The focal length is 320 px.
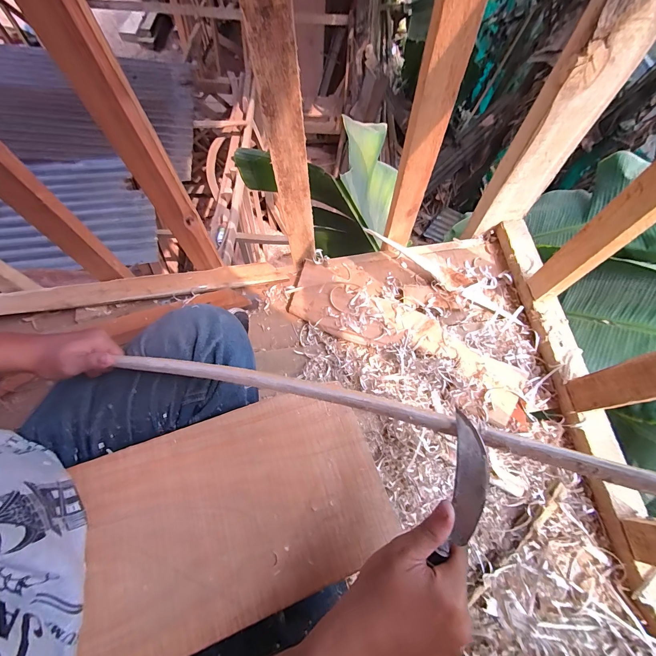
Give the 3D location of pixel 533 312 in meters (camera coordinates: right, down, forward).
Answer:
(0.382, -0.029, 0.588)

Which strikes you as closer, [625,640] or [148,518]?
[148,518]

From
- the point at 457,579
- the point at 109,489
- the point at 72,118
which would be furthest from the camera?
the point at 72,118

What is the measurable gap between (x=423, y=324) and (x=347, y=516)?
0.379 metres

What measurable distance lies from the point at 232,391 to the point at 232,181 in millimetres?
2209

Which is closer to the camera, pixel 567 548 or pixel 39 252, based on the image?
pixel 567 548

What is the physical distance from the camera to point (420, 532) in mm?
246

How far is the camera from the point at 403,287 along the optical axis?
2.110ft

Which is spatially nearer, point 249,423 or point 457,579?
point 457,579

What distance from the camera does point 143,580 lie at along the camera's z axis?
310 mm

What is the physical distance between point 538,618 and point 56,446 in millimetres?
673

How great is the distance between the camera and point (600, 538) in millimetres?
475

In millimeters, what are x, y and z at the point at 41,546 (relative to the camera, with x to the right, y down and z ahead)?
(-211, 161, 234)

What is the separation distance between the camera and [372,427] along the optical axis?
551 mm

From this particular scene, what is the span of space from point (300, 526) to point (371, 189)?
1035 millimetres

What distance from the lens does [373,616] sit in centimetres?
22.7

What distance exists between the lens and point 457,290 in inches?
24.30

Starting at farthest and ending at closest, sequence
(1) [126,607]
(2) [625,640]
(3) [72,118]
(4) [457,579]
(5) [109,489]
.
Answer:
1. (3) [72,118]
2. (2) [625,640]
3. (5) [109,489]
4. (1) [126,607]
5. (4) [457,579]

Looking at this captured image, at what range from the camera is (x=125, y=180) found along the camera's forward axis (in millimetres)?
1863

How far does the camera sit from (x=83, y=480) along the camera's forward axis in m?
0.341

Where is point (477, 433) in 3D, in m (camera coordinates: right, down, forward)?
(0.111, 0.078, 0.234)

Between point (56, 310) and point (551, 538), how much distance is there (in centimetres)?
98.2

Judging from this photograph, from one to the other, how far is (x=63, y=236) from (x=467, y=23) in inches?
26.02
